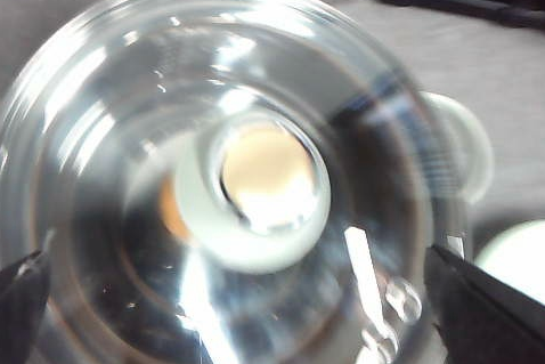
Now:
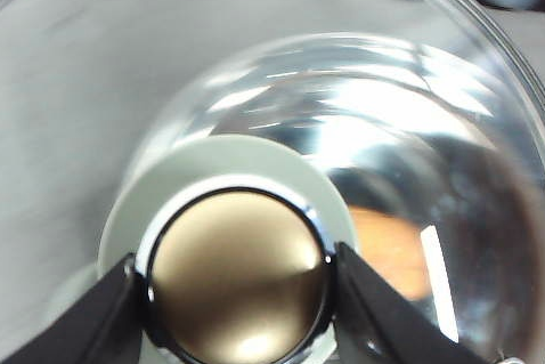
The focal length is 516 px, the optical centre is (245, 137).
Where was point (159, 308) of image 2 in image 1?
moved
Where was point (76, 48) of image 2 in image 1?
out of view
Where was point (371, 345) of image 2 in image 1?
on the gripper
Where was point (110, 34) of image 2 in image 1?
out of view
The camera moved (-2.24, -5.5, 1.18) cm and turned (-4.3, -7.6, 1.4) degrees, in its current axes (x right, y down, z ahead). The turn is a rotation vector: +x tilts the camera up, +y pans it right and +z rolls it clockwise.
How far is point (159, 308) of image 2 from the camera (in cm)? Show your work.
Same point in image 1: it moved, so can't triangulate
Depth by eye ≈ 10.7 cm
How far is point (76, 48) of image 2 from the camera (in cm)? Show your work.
Same point in image 1: out of view, so can't triangulate
Depth by eye ≈ 40.4 cm
